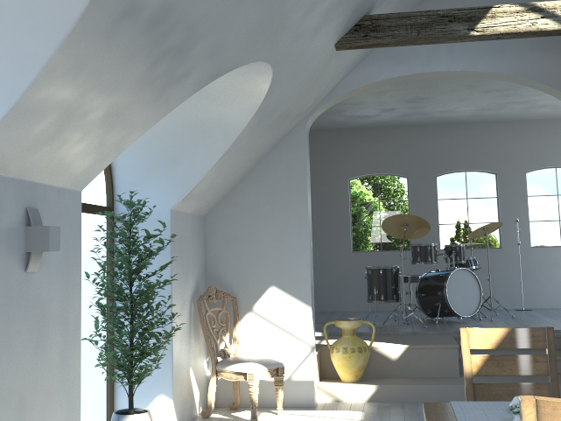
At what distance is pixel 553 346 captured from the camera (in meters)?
3.97

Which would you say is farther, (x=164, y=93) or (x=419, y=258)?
(x=419, y=258)

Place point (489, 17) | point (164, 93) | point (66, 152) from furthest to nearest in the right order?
point (489, 17), point (164, 93), point (66, 152)

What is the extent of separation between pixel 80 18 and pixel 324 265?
976 cm

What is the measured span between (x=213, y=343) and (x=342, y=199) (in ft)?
18.1

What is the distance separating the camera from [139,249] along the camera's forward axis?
18.8ft

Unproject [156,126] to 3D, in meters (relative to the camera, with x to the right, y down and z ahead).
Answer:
(-1.01, -0.68, 6.25)

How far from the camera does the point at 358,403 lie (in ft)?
24.7

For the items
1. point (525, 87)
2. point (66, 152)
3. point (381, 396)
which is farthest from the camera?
point (525, 87)

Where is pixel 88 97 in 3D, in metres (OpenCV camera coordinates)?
(-0.92, -0.54, 3.70)

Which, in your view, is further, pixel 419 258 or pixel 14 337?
pixel 419 258

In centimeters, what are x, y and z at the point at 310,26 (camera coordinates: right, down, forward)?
(21, -130, 540)

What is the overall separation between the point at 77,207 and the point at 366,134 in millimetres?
8553

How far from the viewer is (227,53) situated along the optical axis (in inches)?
182

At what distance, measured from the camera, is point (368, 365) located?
8018 millimetres

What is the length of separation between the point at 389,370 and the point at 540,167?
5.62 metres

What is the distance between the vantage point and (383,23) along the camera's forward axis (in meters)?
6.20

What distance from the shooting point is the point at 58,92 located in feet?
11.3

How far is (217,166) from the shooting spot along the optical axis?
6495mm

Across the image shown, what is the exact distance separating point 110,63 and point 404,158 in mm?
9329

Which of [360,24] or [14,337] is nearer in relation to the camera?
[14,337]

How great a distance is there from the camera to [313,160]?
1270 cm

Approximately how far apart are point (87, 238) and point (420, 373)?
375cm
